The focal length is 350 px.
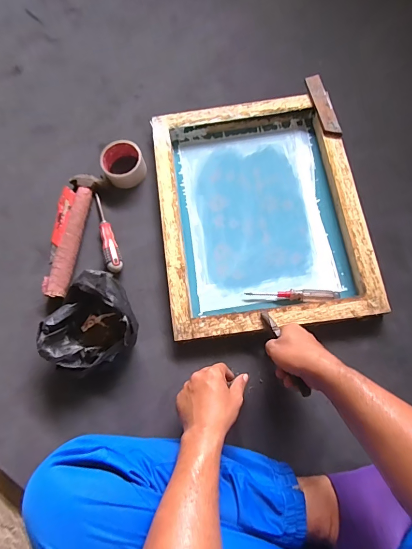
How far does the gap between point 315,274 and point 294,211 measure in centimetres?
13.2

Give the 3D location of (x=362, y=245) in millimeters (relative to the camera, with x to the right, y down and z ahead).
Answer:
(283, -52, 632)

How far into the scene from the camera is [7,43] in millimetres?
835

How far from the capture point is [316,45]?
80.4 cm

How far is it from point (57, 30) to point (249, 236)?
68.7cm

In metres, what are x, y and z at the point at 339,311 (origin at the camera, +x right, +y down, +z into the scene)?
(0.229, 0.064, 0.602)

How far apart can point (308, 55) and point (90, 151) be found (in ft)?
1.785

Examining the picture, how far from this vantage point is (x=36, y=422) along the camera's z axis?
0.611 m

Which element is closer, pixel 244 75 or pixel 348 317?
pixel 348 317

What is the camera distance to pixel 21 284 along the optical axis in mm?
694

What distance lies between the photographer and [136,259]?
2.298 ft

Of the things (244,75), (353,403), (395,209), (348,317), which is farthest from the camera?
(244,75)

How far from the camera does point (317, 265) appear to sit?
2.177 ft

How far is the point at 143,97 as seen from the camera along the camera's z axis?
78.8 centimetres

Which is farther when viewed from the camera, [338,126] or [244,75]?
[244,75]

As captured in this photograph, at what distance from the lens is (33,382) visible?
0.635 m

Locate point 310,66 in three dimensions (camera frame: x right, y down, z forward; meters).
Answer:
(0.237, -0.470, 0.791)

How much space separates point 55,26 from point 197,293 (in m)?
0.735

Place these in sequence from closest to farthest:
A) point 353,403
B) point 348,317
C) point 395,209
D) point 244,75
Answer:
1. point 353,403
2. point 348,317
3. point 395,209
4. point 244,75

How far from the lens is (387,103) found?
2.418 ft

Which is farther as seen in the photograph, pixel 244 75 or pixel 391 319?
pixel 244 75

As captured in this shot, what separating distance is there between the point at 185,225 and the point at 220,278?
13.0 centimetres

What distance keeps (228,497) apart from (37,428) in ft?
1.144
